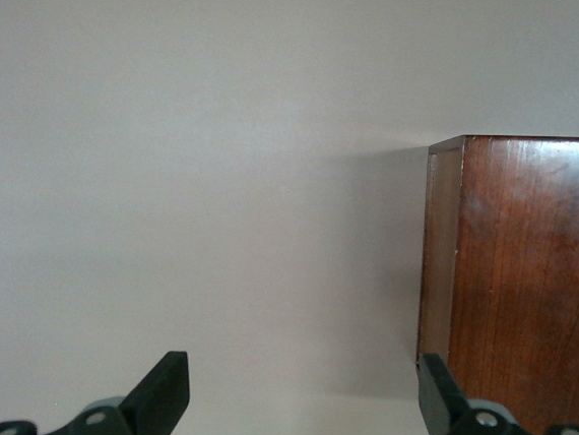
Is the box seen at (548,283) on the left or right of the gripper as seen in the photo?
right
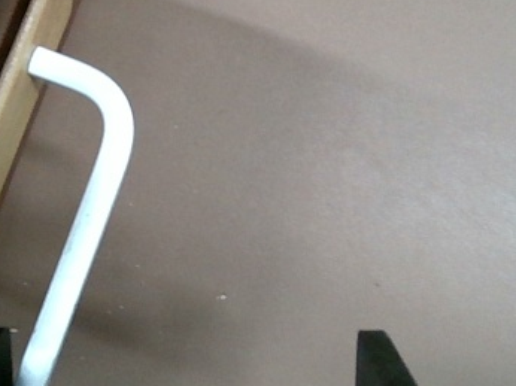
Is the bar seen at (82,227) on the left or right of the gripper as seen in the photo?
left
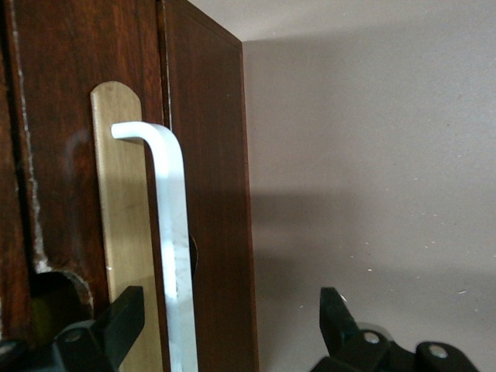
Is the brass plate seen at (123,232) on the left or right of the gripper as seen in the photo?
left
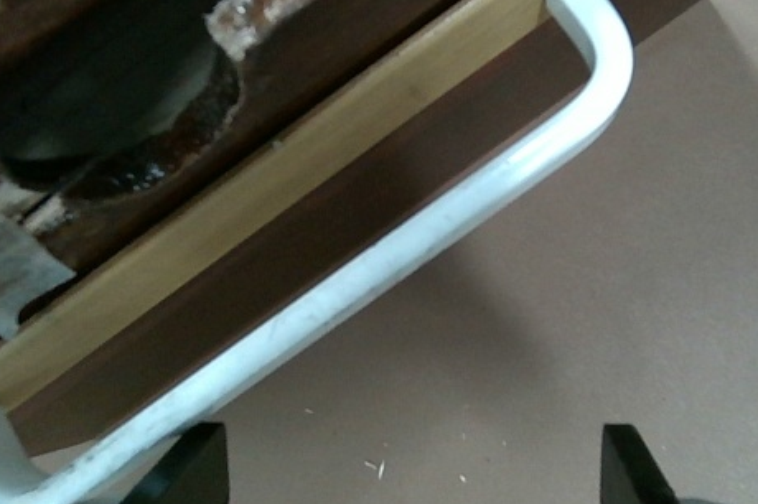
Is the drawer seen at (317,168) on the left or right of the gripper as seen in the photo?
left
